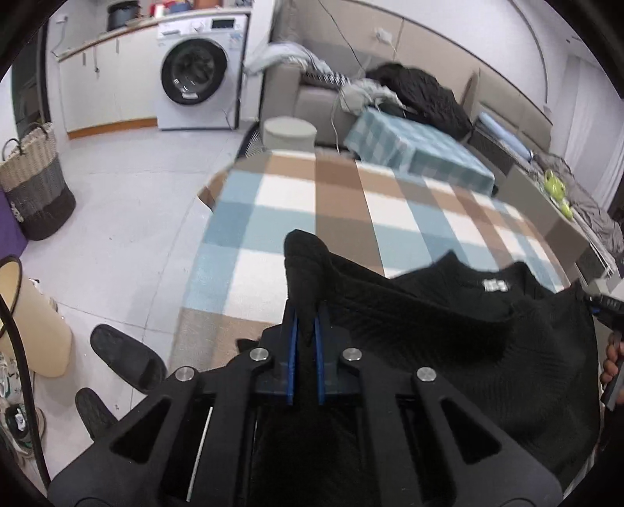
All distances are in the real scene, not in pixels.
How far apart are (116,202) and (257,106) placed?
49.83 inches

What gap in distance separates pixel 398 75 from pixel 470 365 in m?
1.995

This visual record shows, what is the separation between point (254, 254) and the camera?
0.233 meters

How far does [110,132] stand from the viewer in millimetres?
1648

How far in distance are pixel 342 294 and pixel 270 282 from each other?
0.075 metres

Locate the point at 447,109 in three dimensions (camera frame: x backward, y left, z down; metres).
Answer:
(-1.358, -1.081, -1.040)

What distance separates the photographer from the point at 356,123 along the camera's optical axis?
145.2cm

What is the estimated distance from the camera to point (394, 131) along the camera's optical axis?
103.9cm

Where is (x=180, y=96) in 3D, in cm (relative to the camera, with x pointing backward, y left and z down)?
(-148.4, 98.6, -121.9)

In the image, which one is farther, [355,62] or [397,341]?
[355,62]

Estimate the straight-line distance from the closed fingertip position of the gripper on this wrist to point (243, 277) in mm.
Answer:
97

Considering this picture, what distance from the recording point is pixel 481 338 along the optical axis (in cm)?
16.7

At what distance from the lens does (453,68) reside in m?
1.826

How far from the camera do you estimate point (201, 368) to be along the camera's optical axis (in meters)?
0.149

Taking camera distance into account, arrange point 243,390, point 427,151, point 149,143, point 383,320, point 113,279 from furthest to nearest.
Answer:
1. point 149,143
2. point 427,151
3. point 113,279
4. point 383,320
5. point 243,390

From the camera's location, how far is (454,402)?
51 mm

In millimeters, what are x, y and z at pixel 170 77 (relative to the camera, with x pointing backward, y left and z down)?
(-1379, 1074, -1385)

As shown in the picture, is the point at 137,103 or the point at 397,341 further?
the point at 137,103

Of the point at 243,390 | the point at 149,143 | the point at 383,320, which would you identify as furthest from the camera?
the point at 149,143

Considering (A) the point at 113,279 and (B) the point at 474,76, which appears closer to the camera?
(A) the point at 113,279

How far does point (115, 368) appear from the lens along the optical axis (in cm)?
49.3

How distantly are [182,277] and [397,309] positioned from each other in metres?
0.819

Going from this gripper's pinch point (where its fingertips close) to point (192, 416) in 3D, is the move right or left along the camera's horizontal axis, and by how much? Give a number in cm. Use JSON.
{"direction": "left", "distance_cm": 3.3}

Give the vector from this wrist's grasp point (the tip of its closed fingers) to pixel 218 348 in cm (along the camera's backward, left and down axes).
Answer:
(-3.2, 6.3, 4.1)

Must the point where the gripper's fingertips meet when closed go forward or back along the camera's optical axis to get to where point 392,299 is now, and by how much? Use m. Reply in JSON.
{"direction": "forward", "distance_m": 0.037}

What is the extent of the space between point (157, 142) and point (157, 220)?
100.3cm

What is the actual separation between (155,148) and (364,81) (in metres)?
1.572
